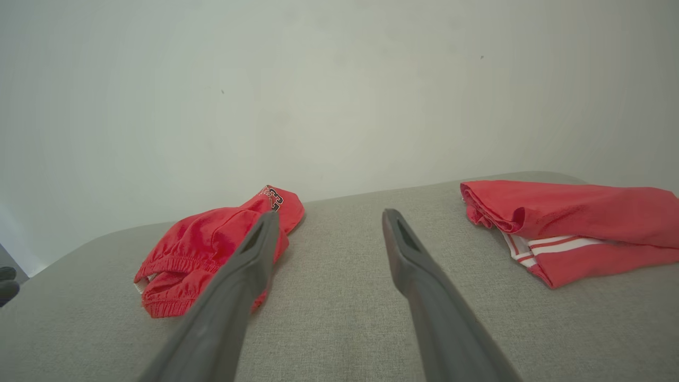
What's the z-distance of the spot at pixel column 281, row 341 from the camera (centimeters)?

23.5

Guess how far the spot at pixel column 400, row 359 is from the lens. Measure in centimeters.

20.0

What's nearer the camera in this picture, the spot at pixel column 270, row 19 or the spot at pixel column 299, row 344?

spot at pixel column 299, row 344

